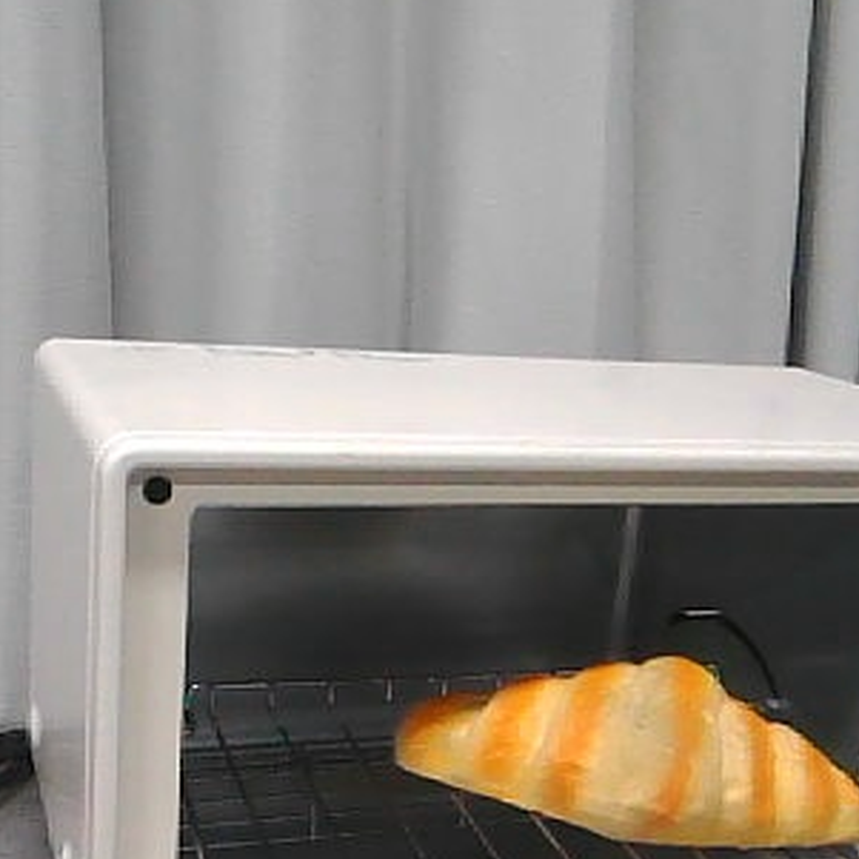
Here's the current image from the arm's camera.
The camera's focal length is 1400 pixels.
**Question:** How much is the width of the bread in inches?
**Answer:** About 2.3 inches.

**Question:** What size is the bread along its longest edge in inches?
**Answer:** About 5.5 inches.

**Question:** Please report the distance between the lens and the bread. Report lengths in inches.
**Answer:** About 17.3 inches.

